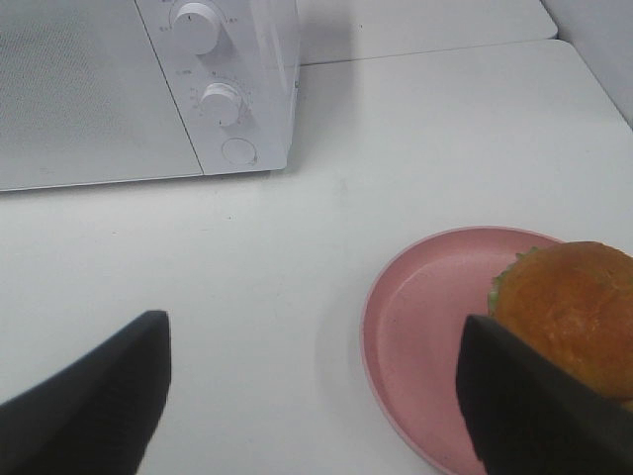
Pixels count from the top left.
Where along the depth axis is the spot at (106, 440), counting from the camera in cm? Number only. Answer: 8.5
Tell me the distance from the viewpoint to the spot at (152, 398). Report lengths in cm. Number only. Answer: 10.7
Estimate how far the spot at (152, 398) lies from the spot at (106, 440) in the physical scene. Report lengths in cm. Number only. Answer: 2.2
